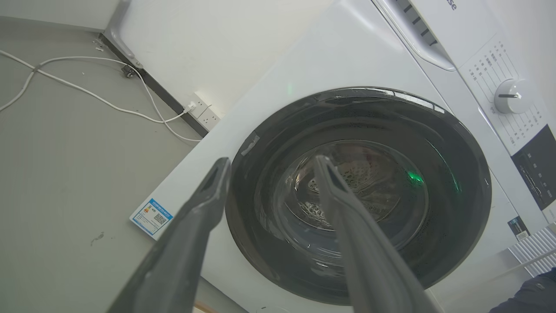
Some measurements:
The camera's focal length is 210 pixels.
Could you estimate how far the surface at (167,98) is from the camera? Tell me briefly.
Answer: Roughly 42.5 inches from the viewpoint.
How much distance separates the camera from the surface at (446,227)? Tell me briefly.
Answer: Depth: 15.4 inches.
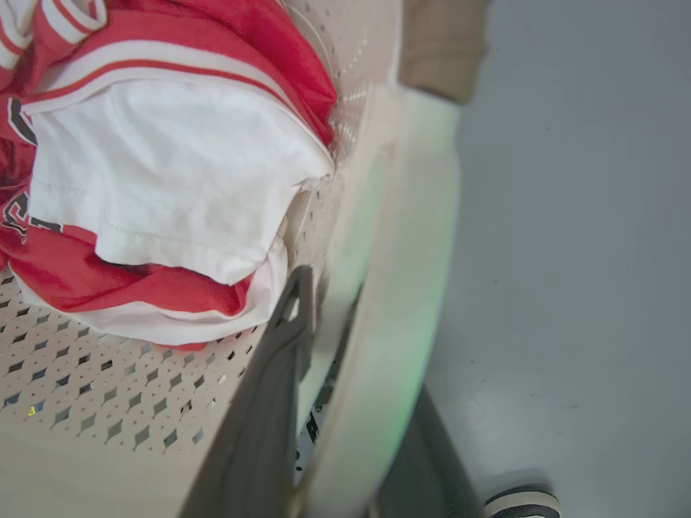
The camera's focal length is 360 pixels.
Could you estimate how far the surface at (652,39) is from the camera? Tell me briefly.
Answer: Roughly 14.8 inches from the viewpoint.
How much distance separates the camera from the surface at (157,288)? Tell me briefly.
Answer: Depth: 6.7 inches.
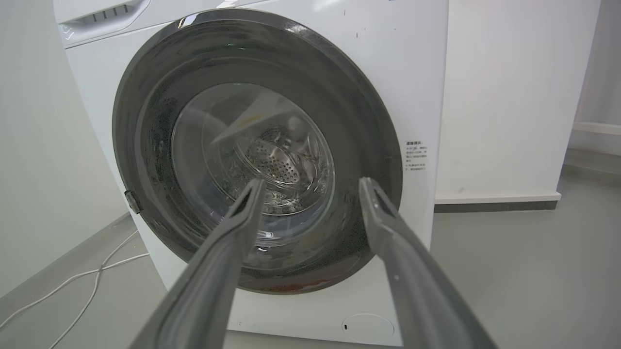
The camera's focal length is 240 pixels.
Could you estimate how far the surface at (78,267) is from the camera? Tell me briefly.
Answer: Roughly 39.4 inches from the viewpoint.
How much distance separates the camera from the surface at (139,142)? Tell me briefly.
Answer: Depth: 16.1 inches.
